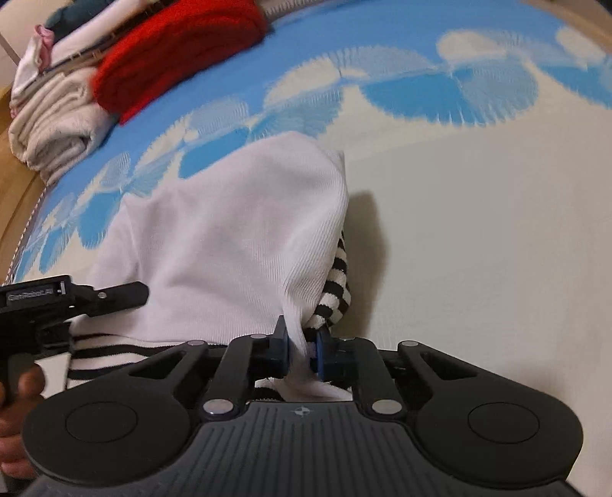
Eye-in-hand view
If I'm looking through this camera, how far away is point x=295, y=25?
63.6 centimeters.
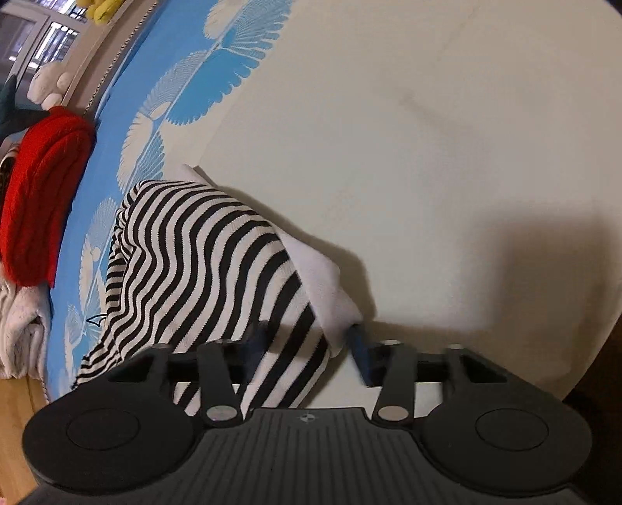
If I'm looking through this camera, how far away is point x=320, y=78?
21.5 centimeters.
